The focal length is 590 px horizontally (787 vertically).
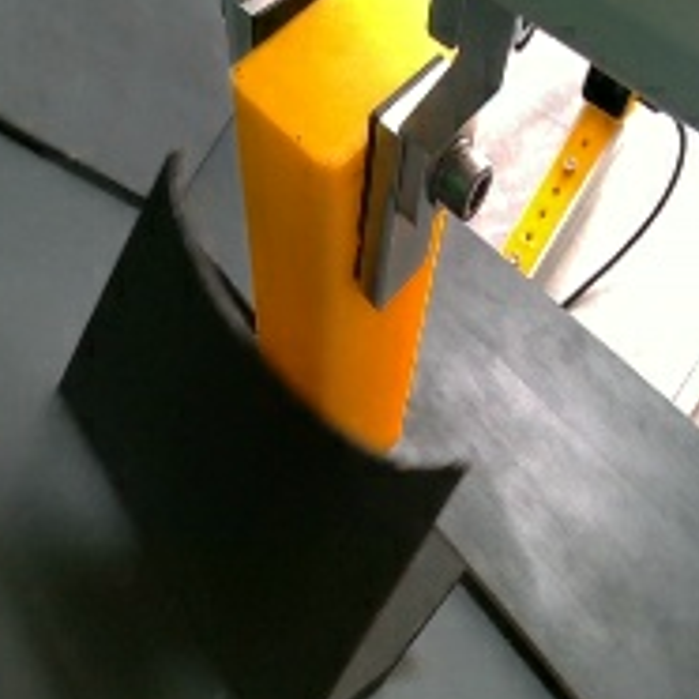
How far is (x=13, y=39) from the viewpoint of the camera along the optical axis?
0.35 m

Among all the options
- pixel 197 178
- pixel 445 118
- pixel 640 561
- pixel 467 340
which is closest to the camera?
pixel 445 118

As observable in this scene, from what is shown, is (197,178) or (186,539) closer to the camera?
(186,539)

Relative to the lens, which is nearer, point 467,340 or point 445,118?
point 445,118

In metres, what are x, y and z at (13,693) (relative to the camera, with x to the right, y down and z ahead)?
(-0.066, 0.051, 0.111)

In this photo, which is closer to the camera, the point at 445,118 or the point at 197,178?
the point at 445,118

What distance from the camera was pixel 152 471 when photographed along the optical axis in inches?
6.89

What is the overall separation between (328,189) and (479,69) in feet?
0.10

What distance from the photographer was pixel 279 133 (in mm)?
113

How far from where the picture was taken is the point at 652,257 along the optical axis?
1.836ft

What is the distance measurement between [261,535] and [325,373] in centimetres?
3.7

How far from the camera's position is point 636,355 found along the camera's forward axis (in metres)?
0.55

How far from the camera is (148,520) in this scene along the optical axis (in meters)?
0.17

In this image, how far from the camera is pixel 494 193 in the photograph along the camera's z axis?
62.0cm

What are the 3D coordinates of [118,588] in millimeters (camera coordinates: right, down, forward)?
(-61, 48, 152)

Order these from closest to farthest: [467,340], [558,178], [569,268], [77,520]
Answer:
[77,520] < [467,340] < [558,178] < [569,268]

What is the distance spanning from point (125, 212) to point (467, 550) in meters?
0.30

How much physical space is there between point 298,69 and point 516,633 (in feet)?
0.99

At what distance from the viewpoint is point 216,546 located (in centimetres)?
16.3

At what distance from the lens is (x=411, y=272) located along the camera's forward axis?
0.13 meters

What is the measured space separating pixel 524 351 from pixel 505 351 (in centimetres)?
1.5

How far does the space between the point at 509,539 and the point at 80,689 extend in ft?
0.96

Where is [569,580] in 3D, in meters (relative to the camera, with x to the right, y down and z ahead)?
(0.129, 0.102, 0.362)
